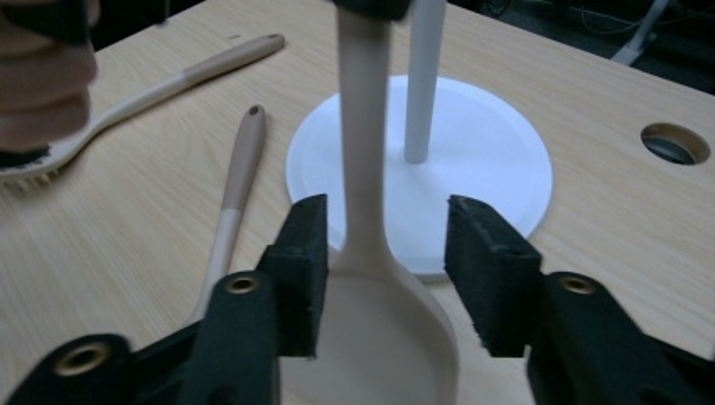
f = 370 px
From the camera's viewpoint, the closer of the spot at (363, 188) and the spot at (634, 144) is the spot at (363, 188).
